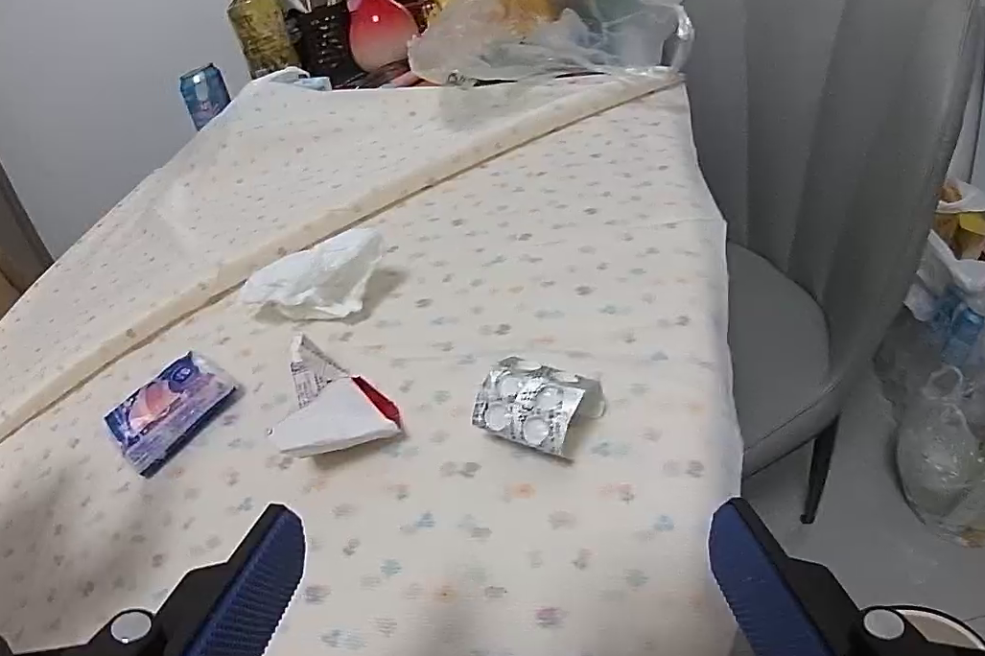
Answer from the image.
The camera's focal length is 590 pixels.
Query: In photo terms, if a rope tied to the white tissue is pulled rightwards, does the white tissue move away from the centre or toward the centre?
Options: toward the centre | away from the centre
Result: toward the centre
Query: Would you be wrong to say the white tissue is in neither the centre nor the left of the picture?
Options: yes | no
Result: yes
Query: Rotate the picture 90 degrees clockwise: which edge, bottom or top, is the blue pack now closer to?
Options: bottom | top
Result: top
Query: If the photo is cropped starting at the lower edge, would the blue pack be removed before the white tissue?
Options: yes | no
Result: yes
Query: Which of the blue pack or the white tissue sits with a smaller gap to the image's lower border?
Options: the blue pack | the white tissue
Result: the blue pack
